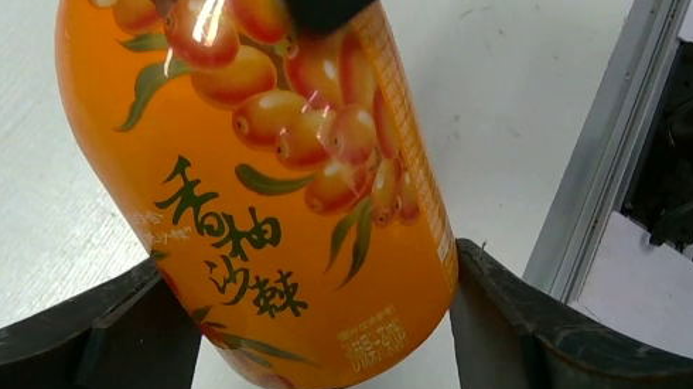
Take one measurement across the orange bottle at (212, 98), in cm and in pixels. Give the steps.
True span ~ 5.7 cm
Endpoints: (78, 142), (394, 39)
Span in pixels = sqrt((394 - 78)**2 + (142 - 39)**2) = 332 px
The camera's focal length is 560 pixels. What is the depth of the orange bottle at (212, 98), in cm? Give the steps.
Depth = focal length * true span / span in pixels = 560 * 5.7 / 332 = 9.6 cm
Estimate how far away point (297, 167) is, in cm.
8.9
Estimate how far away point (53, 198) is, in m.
0.38
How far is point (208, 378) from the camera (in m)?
0.37
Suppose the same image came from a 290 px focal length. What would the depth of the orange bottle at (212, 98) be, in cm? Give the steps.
Depth = focal length * true span / span in pixels = 290 * 5.7 / 332 = 5.0 cm
